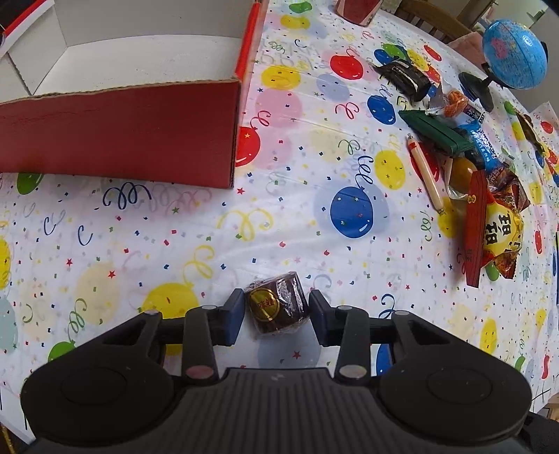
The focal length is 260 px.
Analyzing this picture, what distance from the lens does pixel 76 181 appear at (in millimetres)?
167

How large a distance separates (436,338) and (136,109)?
150 millimetres

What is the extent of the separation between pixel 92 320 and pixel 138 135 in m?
0.13

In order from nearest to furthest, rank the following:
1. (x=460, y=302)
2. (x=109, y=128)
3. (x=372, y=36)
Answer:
(x=109, y=128) → (x=460, y=302) → (x=372, y=36)

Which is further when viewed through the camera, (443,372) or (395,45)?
(395,45)

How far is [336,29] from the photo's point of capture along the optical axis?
0.956ft

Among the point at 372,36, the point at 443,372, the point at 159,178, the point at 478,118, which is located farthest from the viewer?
the point at 372,36

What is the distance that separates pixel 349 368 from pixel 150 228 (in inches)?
6.28

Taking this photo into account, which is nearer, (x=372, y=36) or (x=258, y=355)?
(x=258, y=355)

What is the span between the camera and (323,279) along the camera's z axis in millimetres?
187

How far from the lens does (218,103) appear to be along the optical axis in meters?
0.10

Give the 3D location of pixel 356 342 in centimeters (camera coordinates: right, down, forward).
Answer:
(2.5, 3.4, 7.5)

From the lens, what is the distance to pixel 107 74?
0.653 ft

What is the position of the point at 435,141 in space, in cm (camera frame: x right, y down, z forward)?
(17.1, -9.8, 23.1)

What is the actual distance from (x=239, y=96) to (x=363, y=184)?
15.0cm

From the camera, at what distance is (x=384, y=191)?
220mm

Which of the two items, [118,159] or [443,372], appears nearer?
[443,372]

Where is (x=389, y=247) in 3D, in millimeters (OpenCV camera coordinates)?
(95, 12, 206)

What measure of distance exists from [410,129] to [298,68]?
0.14m

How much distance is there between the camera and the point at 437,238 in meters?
0.22

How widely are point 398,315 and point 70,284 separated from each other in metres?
0.21

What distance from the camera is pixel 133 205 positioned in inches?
6.80

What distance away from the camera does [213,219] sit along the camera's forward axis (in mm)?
183
